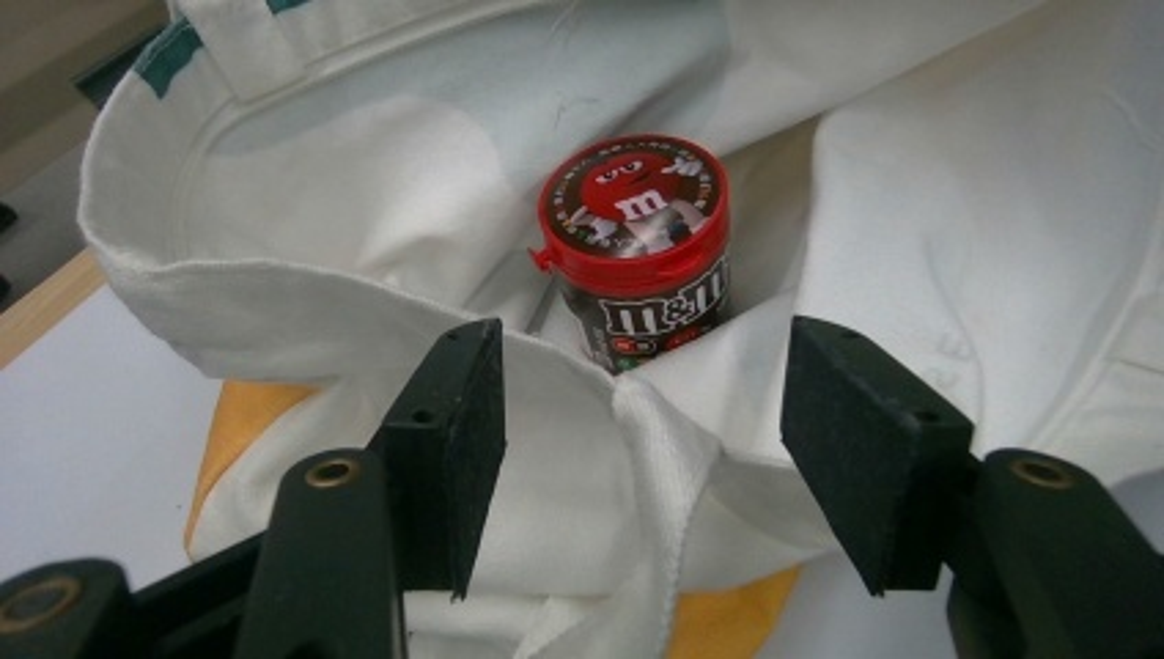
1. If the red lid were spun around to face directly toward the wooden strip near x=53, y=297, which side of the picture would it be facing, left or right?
left
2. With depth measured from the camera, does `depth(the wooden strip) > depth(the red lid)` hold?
yes
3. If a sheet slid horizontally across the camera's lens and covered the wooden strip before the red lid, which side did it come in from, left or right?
left
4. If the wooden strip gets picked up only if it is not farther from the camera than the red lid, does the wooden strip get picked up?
no
